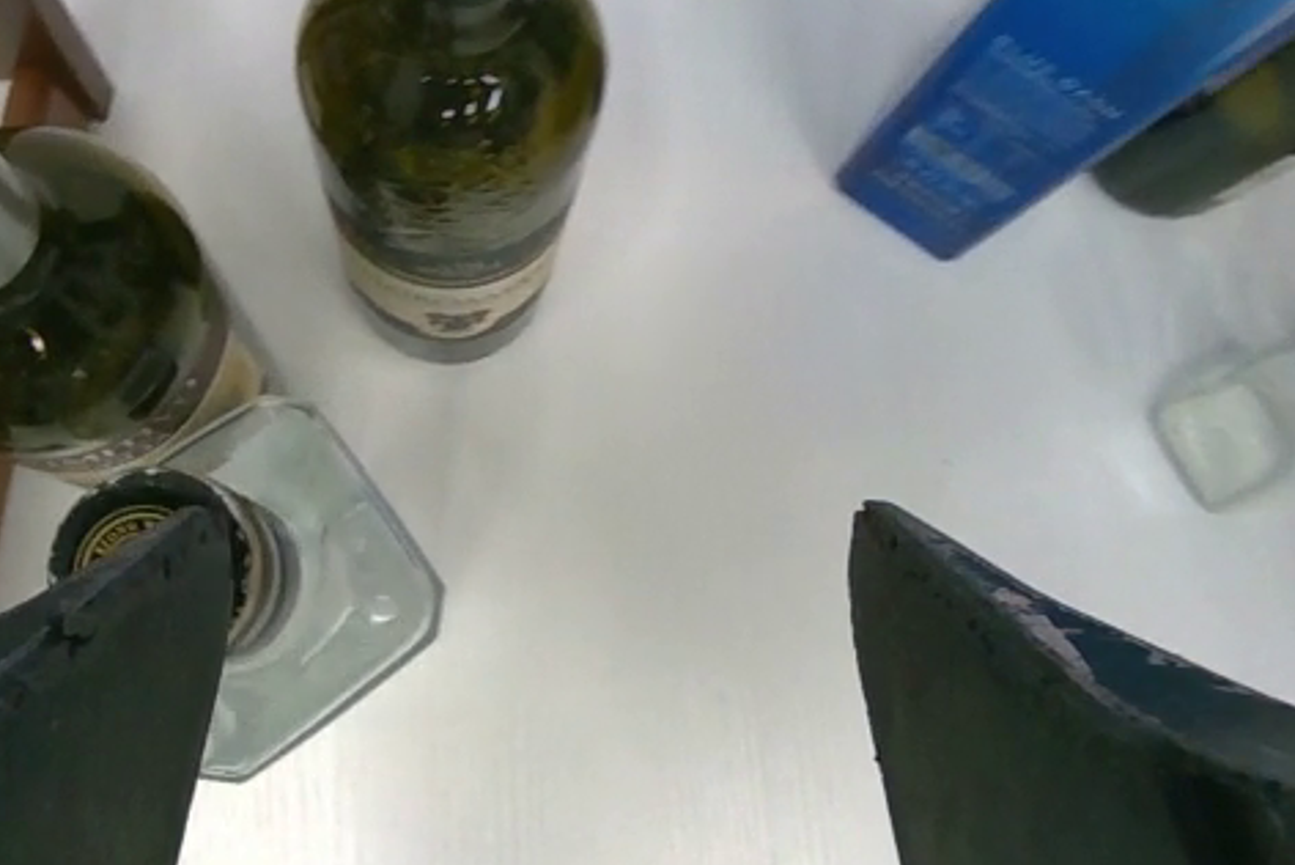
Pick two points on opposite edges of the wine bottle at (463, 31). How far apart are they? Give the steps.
Real size ≈ 6.8 cm
Edge pixels: (300, 31), (599, 31)
Size in the image = 599 - 300 = 299 px
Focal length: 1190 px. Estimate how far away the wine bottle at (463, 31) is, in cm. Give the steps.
Depth = focal length · real size / size in the image = 1190 · 6.8 / 299 = 27.1 cm
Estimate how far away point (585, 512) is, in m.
0.448
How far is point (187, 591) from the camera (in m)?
0.131
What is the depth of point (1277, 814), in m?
0.062
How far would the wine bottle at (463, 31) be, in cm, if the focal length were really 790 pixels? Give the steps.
Depth = focal length · real size / size in the image = 790 · 6.8 / 299 = 18.0 cm
